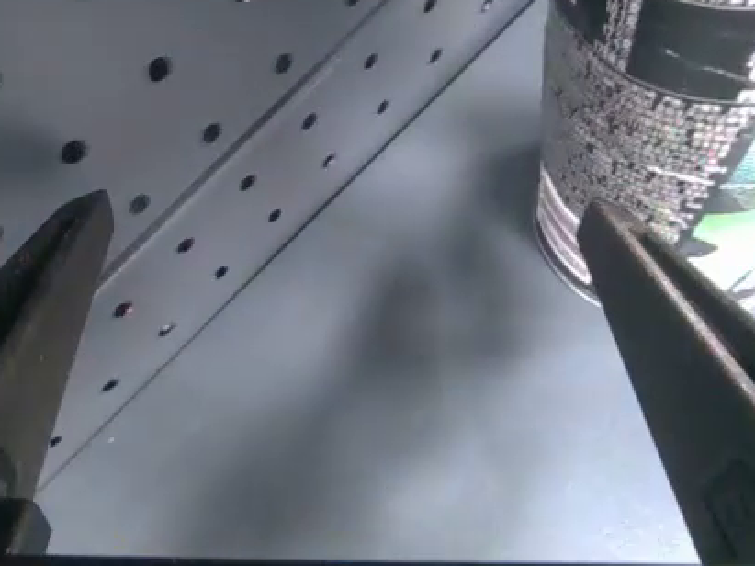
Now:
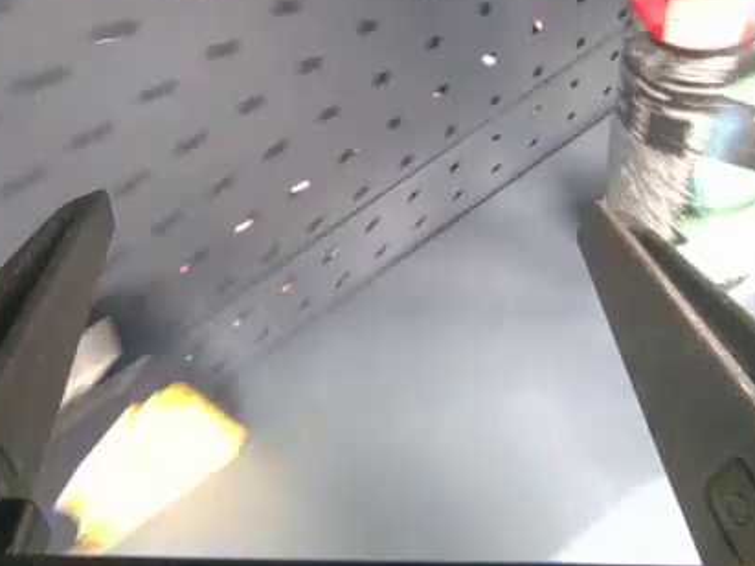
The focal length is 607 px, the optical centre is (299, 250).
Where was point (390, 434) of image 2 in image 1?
out of view
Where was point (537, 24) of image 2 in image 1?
out of view
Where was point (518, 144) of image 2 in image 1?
[411, 63]
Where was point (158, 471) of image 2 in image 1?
out of view
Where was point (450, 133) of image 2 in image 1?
[286, 67]
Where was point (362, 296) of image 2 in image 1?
[211, 340]
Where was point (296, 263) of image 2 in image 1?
hidden
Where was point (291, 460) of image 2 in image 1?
out of view
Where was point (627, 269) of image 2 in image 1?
on the gripper
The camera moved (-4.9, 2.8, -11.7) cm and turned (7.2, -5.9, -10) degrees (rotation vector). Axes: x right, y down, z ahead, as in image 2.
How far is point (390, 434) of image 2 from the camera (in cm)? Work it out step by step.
In image 1: out of view, so can't triangulate
Estimated depth ≈ 27.7 cm
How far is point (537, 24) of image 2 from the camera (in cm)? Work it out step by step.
In image 1: out of view, so can't triangulate
Estimated depth ≈ 25.7 cm
